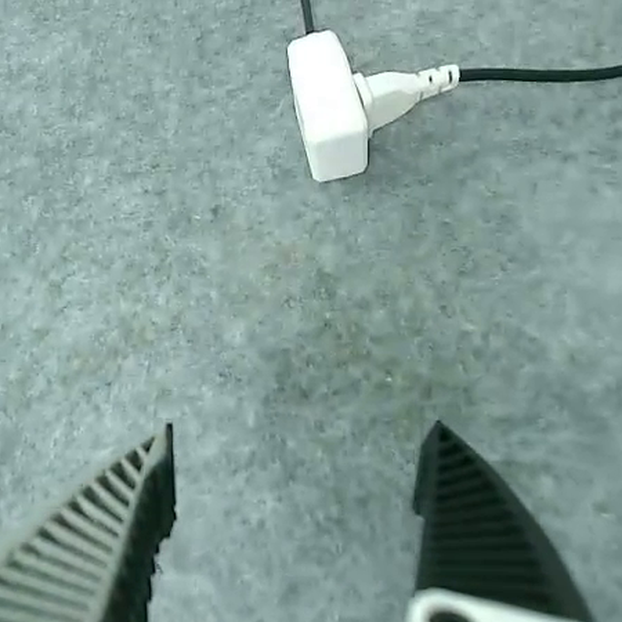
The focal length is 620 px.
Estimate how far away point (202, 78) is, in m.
0.262
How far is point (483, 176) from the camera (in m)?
0.229
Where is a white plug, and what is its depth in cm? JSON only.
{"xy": [343, 107], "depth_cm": 21.6}
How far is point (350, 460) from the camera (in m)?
0.208
